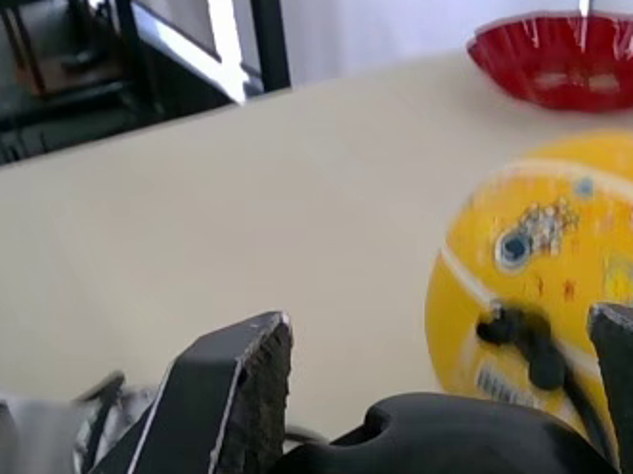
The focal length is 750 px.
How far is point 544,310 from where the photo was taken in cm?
28.3

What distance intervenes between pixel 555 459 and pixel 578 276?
0.726 feet

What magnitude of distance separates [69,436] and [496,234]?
203mm

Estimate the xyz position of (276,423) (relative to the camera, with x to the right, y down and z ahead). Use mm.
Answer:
(-5, 22, 88)

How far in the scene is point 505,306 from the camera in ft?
0.959

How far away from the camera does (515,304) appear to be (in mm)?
289

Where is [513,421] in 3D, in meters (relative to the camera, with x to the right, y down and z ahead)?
(0.021, 0.020, 0.077)

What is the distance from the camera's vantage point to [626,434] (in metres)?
0.084

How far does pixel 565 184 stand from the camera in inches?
12.07

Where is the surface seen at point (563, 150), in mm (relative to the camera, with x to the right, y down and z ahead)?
(110, -39, 331)

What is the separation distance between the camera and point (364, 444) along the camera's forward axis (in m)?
0.078

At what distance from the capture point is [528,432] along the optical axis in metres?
0.076

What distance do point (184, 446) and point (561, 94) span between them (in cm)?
75.6

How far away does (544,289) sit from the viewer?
286mm

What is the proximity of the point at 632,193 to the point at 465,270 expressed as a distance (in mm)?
74

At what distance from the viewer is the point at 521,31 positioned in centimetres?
91.9

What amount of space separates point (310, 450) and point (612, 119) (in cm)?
73.8
